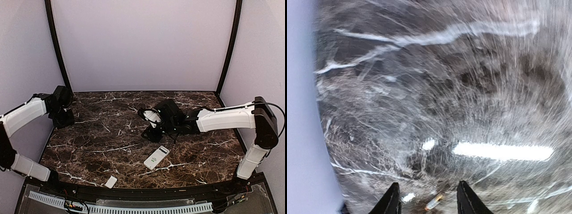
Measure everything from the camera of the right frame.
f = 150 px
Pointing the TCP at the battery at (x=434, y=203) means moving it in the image down.
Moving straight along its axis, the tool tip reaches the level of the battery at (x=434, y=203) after 6.3 cm.
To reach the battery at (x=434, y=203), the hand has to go right.
